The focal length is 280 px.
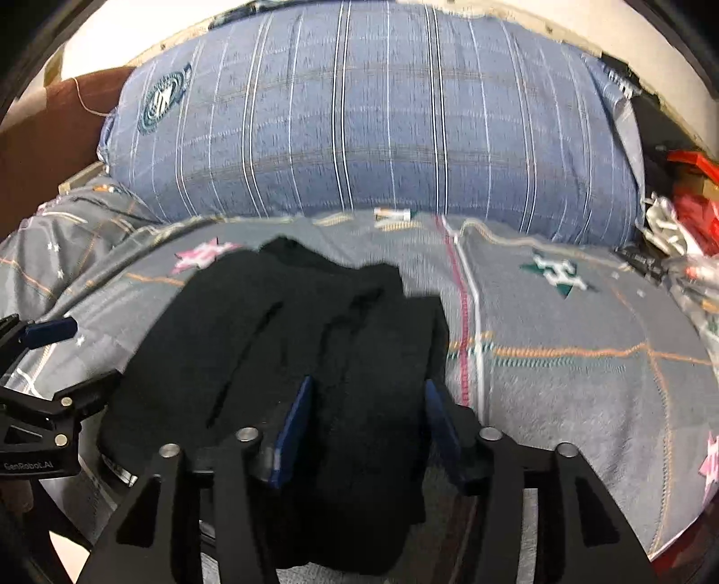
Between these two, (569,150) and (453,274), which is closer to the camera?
(453,274)

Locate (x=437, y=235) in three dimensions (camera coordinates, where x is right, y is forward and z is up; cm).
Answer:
(8.6, 32.1, 9.0)

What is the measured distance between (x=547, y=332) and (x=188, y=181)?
0.586 metres

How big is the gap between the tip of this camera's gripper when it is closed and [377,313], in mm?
40

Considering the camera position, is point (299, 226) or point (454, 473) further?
point (299, 226)

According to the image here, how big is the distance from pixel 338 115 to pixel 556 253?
1.249ft

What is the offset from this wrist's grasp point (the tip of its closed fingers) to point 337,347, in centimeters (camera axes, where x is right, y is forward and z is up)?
(-1.5, 0.1, 1.8)

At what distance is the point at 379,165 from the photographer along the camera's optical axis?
1.262 feet

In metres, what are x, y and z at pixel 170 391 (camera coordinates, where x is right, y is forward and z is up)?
(-0.101, 0.112, -0.042)

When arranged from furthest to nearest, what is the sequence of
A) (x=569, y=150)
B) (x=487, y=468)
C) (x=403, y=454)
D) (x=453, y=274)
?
(x=569, y=150) → (x=453, y=274) → (x=403, y=454) → (x=487, y=468)

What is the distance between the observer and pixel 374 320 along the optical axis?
144 millimetres

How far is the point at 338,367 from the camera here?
12.2 centimetres

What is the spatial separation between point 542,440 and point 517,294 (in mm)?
142

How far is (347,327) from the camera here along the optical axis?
0.461 ft

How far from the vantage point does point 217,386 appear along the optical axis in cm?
11.6

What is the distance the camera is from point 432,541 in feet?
0.310

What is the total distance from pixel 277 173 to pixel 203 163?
0.507ft

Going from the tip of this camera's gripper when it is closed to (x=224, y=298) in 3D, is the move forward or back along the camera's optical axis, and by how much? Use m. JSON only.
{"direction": "forward", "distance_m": 0.024}

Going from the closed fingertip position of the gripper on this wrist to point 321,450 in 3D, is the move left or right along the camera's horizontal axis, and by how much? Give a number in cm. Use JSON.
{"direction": "left", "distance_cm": 1.8}

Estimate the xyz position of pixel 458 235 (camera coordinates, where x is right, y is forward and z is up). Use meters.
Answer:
(0.113, 0.317, 0.090)

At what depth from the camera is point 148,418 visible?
0.101m

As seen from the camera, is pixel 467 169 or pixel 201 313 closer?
pixel 201 313

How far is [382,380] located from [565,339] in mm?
174

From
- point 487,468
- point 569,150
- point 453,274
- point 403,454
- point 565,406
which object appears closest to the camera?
point 487,468

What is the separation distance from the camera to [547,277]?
25.4cm

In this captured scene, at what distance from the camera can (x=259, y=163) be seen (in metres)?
0.389

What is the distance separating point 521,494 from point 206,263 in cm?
33.6
